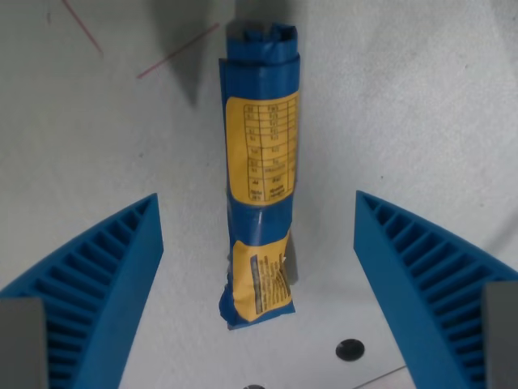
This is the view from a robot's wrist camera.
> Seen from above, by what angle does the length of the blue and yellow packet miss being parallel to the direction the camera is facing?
about 3 deg
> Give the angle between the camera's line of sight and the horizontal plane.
about 64 deg
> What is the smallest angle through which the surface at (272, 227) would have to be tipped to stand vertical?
about 66 deg
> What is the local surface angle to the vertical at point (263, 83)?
about 83 deg
